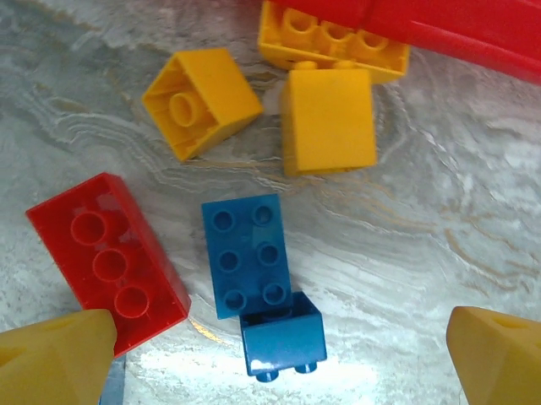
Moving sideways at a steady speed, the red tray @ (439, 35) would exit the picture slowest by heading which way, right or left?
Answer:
left
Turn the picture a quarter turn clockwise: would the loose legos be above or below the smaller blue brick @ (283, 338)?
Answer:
above
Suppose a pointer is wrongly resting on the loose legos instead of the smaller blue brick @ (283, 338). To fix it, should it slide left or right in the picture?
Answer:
right
